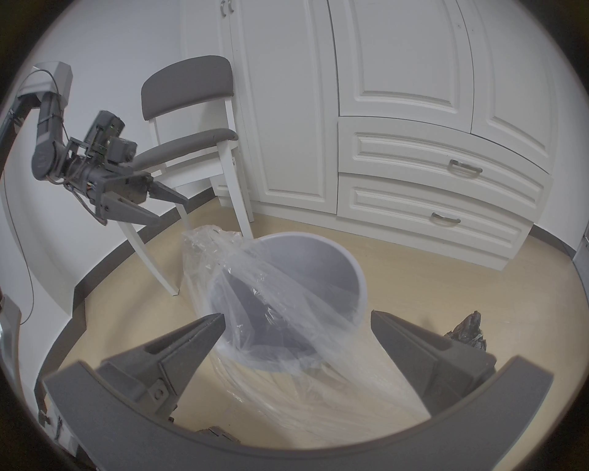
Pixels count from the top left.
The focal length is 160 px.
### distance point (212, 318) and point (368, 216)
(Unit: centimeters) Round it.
60 cm

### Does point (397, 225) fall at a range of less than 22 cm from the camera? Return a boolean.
false

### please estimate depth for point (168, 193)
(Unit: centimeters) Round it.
21 cm

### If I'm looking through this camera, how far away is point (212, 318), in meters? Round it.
0.08 m

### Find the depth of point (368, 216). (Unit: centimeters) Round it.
57 cm

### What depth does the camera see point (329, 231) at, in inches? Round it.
27 in

